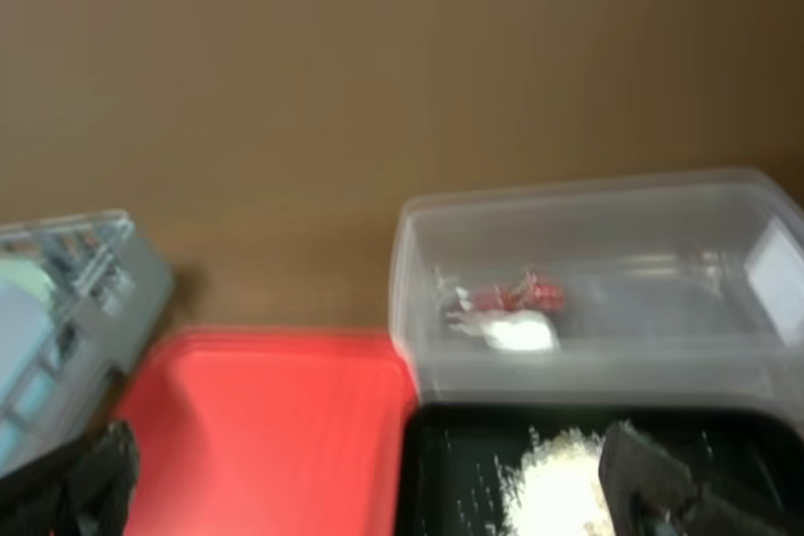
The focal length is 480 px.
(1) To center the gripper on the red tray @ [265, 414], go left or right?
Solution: Left, I think.
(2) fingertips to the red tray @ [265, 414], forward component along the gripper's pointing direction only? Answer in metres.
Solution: About 0.284 meters, forward only.
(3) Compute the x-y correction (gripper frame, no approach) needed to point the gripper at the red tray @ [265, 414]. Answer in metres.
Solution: It's 0.099 meters to the left and 0.245 meters down in the gripper's frame.
